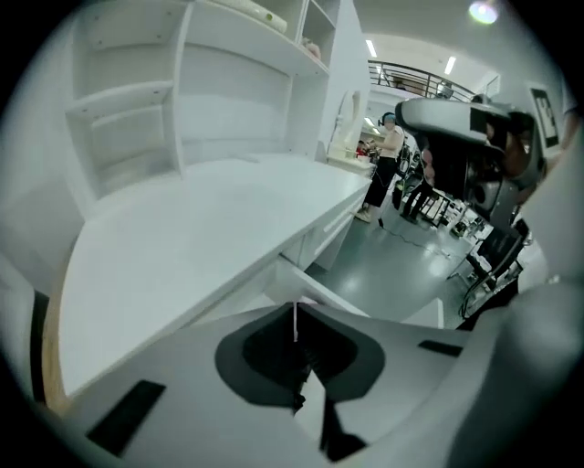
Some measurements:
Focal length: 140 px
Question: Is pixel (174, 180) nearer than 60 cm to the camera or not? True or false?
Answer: True

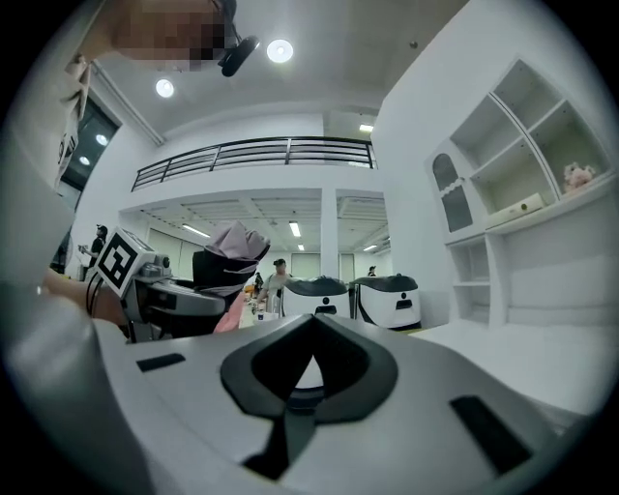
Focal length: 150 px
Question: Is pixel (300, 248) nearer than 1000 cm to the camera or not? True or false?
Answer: True

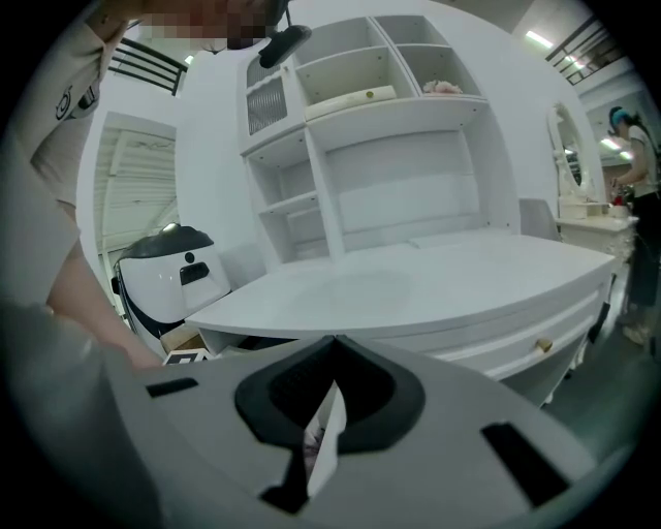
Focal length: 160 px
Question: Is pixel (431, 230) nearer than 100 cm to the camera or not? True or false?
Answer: True

